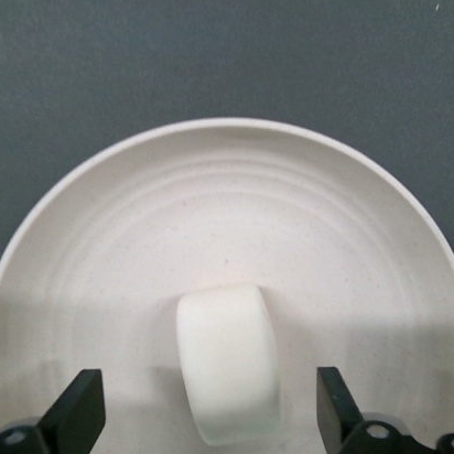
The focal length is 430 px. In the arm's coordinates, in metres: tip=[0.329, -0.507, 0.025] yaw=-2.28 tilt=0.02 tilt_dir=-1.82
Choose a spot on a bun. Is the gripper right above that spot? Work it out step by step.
Bun: at (226, 365)
Spot straight below the gripper: (211, 397)
Error right in the image ≈ 0.007 m
Error up in the image ≈ 0.012 m
Image right, in the arm's axes = (cos(yaw), sin(yaw)) = (cos(-2.28), sin(-2.28)) = (-0.651, -0.759)
Image up, in the arm's axes = (-sin(yaw), cos(yaw)) = (0.759, -0.651)
Move = error right · image right + error up · image up = 0.007 · (-0.651, -0.759) + 0.012 · (0.759, -0.651) = (0.005, -0.013) m
New position = tip + move = (0.329, -0.507) + (0.005, -0.013) = (0.334, -0.520) m
Distance to move = √(0.005² + (-0.013)²) = 0.014 m
Lined up (within 0.02 m)? 0.014 < 0.02, so yes
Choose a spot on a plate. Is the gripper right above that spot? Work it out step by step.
Plate: at (103, 247)
Spot straight below the gripper: (211, 397)
Error right in the image ≈ -0.045 m
Error up in the image ≈ 0.058 m
Image right, in the arm's axes = (cos(yaw), sin(yaw)) = (cos(-2.28), sin(-2.28)) = (-0.651, -0.759)
Image up, in the arm's axes = (-sin(yaw), cos(yaw)) = (0.759, -0.651)
Move = error right · image right + error up · image up = -0.045 · (-0.651, -0.759) + 0.058 · (0.759, -0.651) = (0.073, -0.004) m
New position = tip + move = (0.329, -0.507) + (0.073, -0.004) = (0.402, -0.511) m
Distance to move = √(0.073² + (-0.004)²) = 0.073 m
Lined up (within 0.02 m)? 0.073 ≥ 0.02, so no
